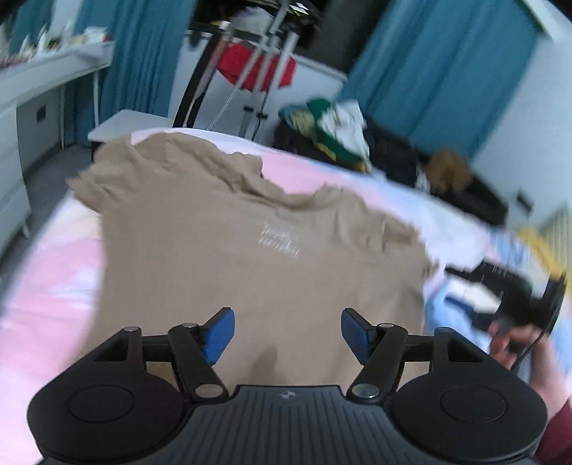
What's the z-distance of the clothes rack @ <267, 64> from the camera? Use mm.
Approximately 1026 mm
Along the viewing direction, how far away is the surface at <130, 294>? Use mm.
Approximately 261 mm
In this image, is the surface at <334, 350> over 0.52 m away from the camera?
No
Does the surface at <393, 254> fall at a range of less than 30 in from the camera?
Yes
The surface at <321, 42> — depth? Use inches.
Approximately 53 in
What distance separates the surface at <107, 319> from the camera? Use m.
Approximately 0.23 m
